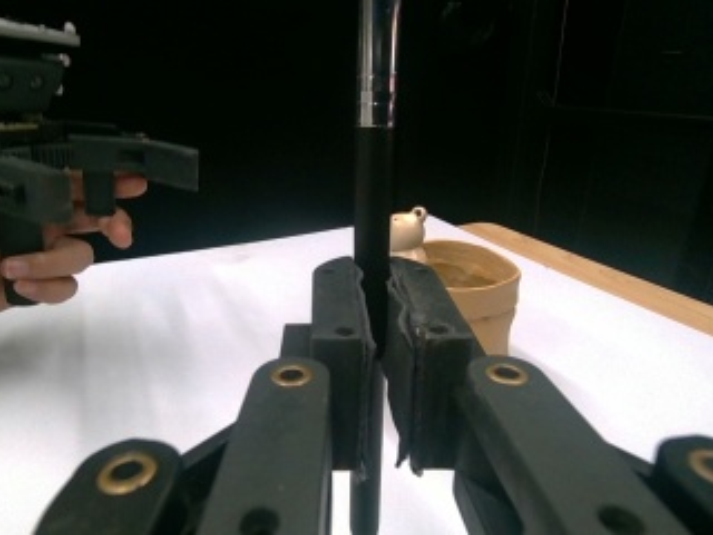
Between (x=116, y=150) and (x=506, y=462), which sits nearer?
(x=506, y=462)

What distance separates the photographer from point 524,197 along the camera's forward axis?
1.464 meters

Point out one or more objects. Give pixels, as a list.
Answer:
- pen (373, 168)
- cup (480, 286)

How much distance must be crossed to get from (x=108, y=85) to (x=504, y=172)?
1.060m

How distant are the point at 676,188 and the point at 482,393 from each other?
1.540m

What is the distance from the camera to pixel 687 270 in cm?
138.9

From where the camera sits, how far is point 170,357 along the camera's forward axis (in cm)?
32.4

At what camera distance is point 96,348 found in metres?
0.330

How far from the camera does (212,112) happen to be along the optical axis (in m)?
0.925

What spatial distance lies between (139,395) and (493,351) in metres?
0.211

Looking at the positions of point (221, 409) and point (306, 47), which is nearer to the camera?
point (221, 409)

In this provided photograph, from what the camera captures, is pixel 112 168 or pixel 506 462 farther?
pixel 112 168

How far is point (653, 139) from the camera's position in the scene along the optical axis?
1.327m

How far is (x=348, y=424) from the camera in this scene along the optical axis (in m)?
0.077

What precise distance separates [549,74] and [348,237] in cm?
108.2

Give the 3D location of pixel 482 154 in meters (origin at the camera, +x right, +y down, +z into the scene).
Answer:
(0.371, -0.334, 1.457)

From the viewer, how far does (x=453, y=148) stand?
140.3 centimetres

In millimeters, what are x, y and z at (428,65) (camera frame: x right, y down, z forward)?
(189, -532, 1287)
